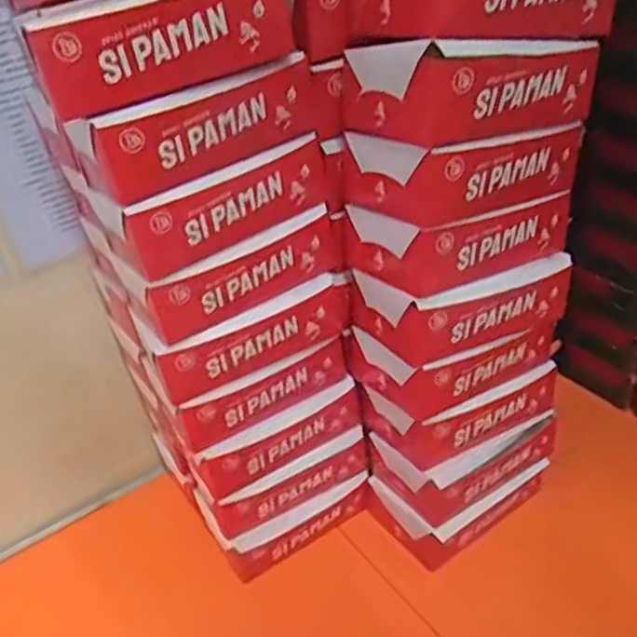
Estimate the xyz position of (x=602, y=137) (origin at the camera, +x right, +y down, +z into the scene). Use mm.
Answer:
(312, -200, 721)

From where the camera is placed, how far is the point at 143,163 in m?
0.47

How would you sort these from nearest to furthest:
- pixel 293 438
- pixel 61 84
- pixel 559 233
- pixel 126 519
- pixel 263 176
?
pixel 61 84, pixel 263 176, pixel 559 233, pixel 293 438, pixel 126 519

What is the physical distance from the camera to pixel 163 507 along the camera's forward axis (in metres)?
0.81

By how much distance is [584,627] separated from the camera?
2.618 feet

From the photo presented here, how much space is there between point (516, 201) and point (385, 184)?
0.12 m

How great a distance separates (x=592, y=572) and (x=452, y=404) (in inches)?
13.95

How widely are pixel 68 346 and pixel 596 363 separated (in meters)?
0.69

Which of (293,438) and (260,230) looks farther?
(293,438)

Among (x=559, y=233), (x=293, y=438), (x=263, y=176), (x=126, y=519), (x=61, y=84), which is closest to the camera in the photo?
(x=61, y=84)

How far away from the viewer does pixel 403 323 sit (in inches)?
22.71

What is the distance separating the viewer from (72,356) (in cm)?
73.5

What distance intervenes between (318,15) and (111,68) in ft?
0.58

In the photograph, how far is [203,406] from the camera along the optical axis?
606 mm

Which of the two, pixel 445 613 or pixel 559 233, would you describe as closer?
pixel 559 233

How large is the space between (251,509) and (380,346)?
0.737ft

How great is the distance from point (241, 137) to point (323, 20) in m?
0.12

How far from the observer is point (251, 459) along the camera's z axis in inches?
25.94

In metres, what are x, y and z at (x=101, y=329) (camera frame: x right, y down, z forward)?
(-0.244, 0.012, 0.738)

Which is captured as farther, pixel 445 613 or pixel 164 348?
pixel 445 613

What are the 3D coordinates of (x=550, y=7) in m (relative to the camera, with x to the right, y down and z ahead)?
(0.168, -0.225, 0.473)

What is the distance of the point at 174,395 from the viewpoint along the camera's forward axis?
58.5 cm

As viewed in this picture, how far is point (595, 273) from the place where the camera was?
33.00 inches
